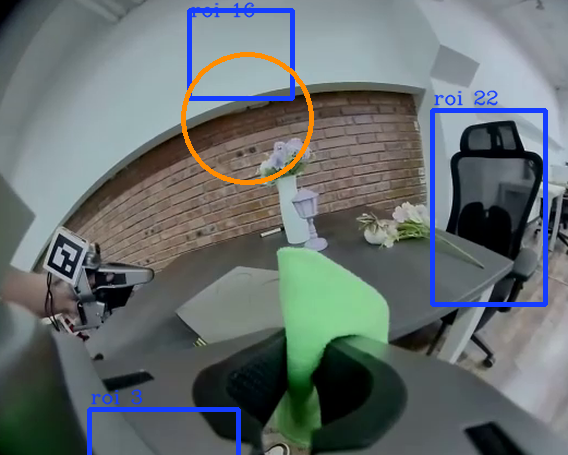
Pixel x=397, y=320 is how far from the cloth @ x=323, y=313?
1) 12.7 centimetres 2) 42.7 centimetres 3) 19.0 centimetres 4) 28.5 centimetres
3
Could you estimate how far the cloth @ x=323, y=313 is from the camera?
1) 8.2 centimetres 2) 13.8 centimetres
1
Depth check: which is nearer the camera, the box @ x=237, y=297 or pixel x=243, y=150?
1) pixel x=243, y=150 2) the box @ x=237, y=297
2
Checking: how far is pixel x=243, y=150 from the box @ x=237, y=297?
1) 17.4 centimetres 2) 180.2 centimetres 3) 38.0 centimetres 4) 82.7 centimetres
4
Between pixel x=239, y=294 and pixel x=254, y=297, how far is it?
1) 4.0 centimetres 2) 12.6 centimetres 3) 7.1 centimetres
1
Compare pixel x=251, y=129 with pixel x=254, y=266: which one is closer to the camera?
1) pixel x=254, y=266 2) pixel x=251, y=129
1
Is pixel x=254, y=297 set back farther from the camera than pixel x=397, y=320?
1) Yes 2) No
1
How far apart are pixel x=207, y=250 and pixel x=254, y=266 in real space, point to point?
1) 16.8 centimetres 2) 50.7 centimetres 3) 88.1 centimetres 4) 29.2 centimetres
2
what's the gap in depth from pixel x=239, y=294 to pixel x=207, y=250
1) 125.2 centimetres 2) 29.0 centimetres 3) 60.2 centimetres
3
